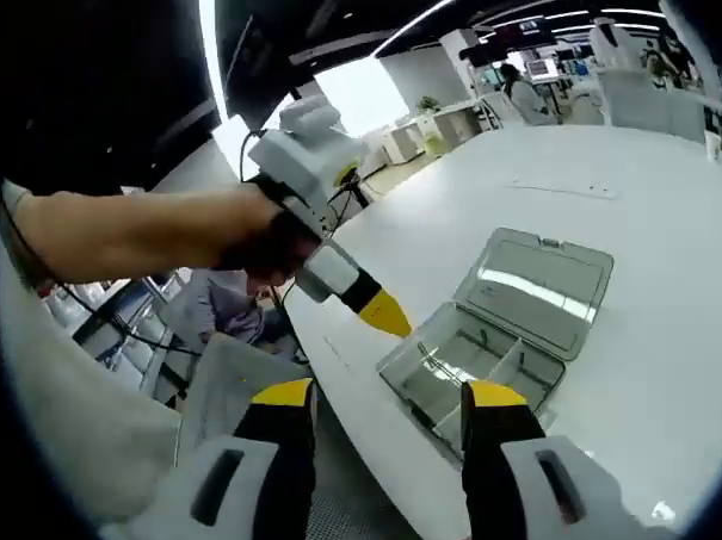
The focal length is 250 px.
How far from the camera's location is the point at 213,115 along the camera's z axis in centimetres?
285.0

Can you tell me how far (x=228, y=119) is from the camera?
3.014 meters

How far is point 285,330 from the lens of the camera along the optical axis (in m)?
1.263

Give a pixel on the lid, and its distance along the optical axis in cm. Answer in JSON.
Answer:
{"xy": [541, 279], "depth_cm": 22.1}

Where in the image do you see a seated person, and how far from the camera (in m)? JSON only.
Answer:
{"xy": [222, 309], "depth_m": 0.997}

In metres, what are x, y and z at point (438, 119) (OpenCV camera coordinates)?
(1.123, -2.267, 3.156)

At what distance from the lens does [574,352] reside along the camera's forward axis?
0.496 feet

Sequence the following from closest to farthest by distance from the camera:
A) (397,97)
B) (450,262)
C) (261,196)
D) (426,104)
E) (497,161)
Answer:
(261,196), (450,262), (497,161), (426,104), (397,97)

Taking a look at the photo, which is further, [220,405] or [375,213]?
[375,213]

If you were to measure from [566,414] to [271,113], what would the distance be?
1.137m

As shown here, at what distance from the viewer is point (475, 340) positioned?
0.883 ft

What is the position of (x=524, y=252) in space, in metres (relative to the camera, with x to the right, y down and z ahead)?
(0.192, -0.021, 0.251)

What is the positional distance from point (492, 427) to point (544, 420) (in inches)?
6.92

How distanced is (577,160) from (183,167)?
4.603m

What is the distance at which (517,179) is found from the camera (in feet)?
1.675

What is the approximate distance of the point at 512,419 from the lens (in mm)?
65

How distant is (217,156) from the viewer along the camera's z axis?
3225mm

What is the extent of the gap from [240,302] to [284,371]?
83.1 centimetres

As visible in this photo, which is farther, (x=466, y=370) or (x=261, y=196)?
(x=466, y=370)
